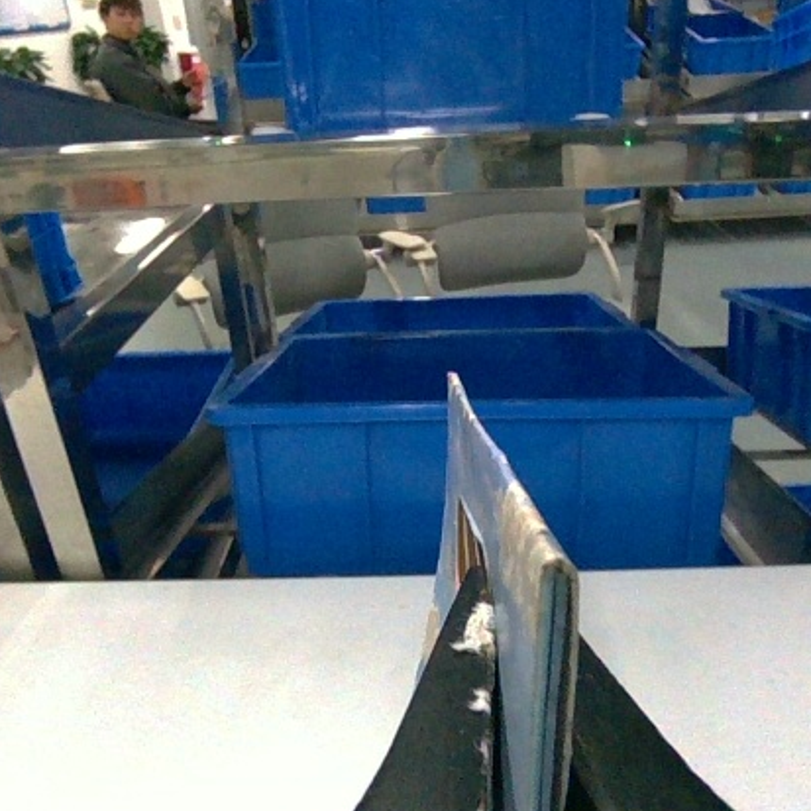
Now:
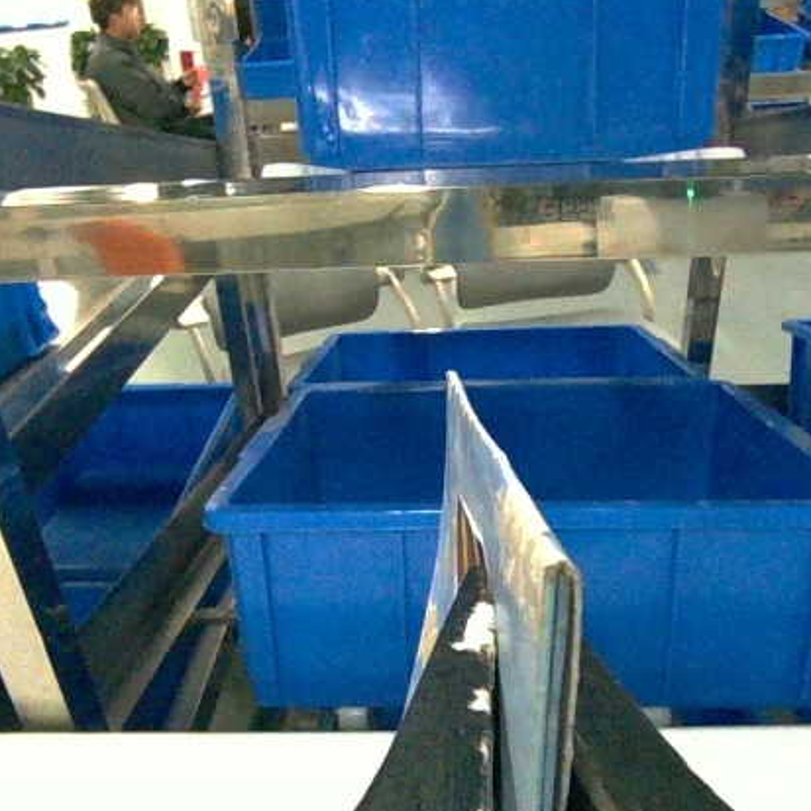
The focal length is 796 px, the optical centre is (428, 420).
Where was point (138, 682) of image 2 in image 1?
[151, 567]
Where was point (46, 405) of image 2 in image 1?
[79, 334]
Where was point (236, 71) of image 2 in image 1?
[235, 70]
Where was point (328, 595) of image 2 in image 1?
[308, 479]
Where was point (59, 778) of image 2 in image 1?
[97, 607]
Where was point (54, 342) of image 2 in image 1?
[78, 293]
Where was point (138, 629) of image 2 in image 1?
[152, 528]
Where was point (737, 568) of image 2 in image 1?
[632, 454]
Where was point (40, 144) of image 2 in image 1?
[76, 120]
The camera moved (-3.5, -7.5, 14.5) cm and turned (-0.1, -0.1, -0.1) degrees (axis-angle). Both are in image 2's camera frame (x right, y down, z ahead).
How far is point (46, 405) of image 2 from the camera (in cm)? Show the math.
In image 1: (79, 334)
Lens distortion: small
Corrected for the turn = (79, 334) rotated by (0.1, 0.1, 0.1) degrees = (81, 332)
Shift in y = 332 - 405 = -73 px
Pixels from centre = 332 - 420 = -88 px
Depth = (focal length * move down - pixels from centre * move ahead) / shift = (796 * (-7.5) - (-88) * 14.5) / (-73) = (-5970 - (-1276)) / (-73) = -4694 / (-73) = 64.3 cm
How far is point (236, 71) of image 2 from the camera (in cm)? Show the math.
In image 1: (235, 70)
Lens distortion: small
Corrected for the turn = (235, 70) rotated by (0.1, 0.1, 0.1) degrees = (237, 68)
Shift in y = 68 - 71 = -3 px, too small to triangulate
Depth by eye: about 97.4 cm
